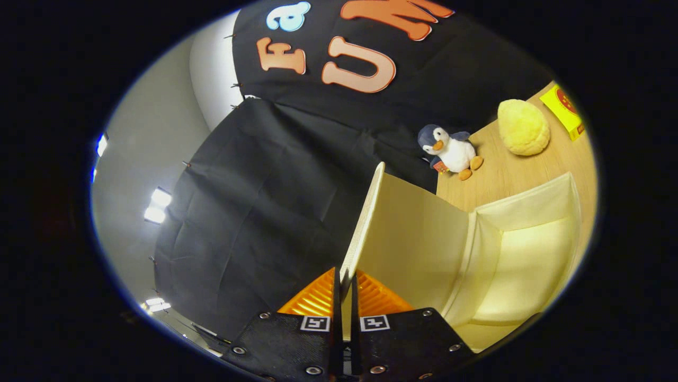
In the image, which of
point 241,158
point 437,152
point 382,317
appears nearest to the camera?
point 382,317

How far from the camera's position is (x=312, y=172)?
0.812 metres

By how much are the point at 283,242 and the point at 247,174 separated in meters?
0.419

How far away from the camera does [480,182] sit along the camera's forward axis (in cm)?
40.9

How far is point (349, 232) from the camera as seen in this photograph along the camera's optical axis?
78.3 centimetres

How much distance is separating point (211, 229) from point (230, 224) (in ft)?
0.420

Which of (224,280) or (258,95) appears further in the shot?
(258,95)

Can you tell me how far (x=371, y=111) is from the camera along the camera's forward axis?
0.734m

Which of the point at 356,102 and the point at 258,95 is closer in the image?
the point at 356,102

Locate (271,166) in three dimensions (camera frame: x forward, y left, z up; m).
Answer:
(0.791, 0.361, 0.175)

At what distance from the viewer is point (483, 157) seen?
1.381 ft

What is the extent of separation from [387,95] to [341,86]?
0.698 ft

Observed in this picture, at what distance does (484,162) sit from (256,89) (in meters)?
1.222

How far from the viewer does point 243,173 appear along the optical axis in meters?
0.755

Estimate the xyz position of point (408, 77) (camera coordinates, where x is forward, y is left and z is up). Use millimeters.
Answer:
(468, -235, 516)

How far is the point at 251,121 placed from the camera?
82.9cm

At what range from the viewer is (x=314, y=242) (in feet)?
2.428

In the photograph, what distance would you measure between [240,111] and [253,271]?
41.74 inches

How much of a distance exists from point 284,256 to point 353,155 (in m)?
0.652

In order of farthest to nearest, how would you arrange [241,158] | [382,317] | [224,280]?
1. [241,158]
2. [224,280]
3. [382,317]

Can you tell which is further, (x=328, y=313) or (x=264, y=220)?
(x=264, y=220)

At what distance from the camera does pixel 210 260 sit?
61.3cm

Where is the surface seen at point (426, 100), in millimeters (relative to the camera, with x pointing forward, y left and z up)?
(543, -327, 451)
